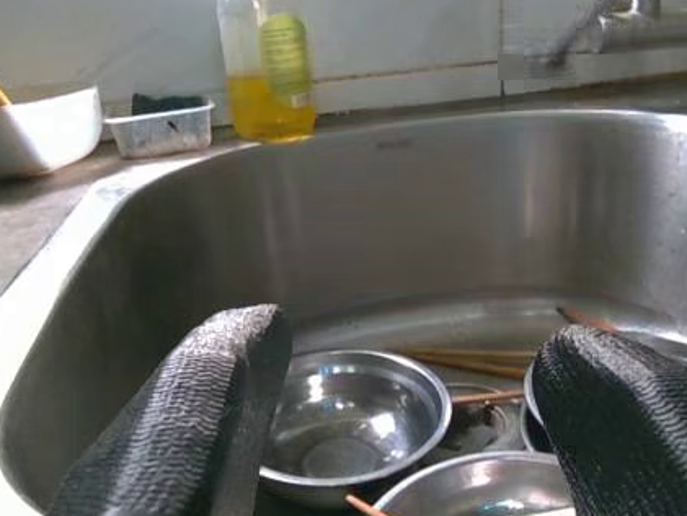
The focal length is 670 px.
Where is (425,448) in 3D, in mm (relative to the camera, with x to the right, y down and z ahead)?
(53, 122, 423)

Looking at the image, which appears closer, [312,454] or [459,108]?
[312,454]

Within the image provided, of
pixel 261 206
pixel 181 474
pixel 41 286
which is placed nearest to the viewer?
pixel 181 474

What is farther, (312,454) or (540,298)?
(540,298)

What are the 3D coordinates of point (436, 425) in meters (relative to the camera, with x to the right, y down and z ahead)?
(0.064, 0.114, 0.448)

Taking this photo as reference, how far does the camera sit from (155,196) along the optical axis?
46.0cm

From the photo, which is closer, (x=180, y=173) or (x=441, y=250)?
(x=180, y=173)

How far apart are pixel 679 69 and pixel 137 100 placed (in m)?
0.50

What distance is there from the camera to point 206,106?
0.52m

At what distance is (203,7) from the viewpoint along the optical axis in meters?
0.56

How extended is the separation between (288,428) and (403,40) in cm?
35.2

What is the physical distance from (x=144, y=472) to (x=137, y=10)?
1.864 ft

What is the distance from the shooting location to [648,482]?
0.07 meters

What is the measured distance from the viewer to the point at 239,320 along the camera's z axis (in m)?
0.09

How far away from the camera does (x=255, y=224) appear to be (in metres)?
0.54

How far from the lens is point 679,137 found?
1.619ft

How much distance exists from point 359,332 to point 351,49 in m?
0.25

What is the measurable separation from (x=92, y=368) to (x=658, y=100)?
0.49 metres

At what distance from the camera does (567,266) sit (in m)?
0.58

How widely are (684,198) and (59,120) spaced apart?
47.1 centimetres

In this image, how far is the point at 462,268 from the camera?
603 millimetres

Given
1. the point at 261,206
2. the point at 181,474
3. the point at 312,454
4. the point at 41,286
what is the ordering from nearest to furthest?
the point at 181,474
the point at 41,286
the point at 312,454
the point at 261,206

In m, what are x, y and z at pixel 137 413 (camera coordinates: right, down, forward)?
(-0.021, 0.016, 0.068)
